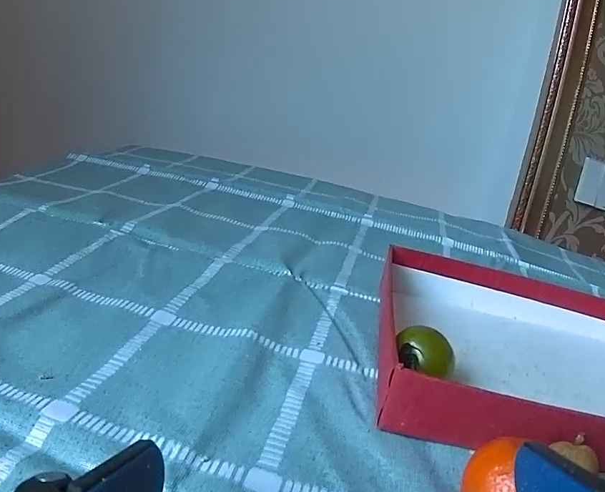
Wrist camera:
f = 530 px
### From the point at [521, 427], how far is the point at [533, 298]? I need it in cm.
The distance is about 19.7 centimetres.

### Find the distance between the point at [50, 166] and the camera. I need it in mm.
The point at [50, 166] sits about 589 millimetres away.

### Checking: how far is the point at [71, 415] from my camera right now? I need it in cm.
Maybe 19.7 centimetres.

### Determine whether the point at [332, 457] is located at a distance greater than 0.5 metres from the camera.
No

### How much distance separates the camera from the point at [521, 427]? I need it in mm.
Approximately 215 millimetres.

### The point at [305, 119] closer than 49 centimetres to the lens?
No

